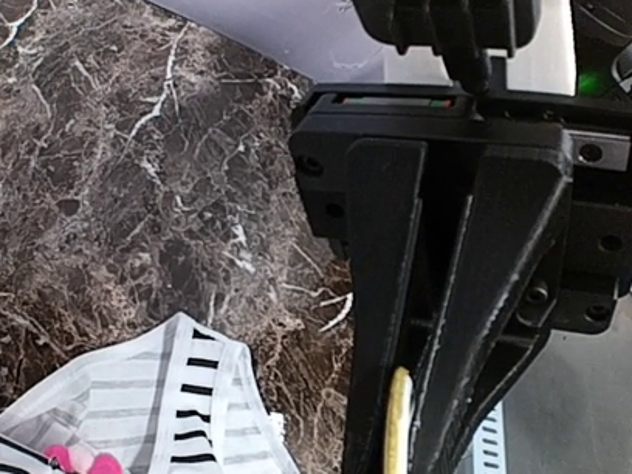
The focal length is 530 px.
What's nearer the camera in this picture, the surface at (x=412, y=6) or the surface at (x=321, y=420)?
Answer:
surface at (x=412, y=6)
Who's closer to the camera, the surface at (x=432, y=419) or the surface at (x=556, y=411)?
Answer:
surface at (x=432, y=419)
Say the depth of the surface at (x=240, y=174). (Unit: mm) Digits only.
Answer:
456
Please report the distance between the lens and the surface at (x=370, y=305). (Unit: mm) Digits only.
Answer:
105
camera to the surface at (x=30, y=309) distance pls
(Unit: mm) Digits only.
Answer:
303
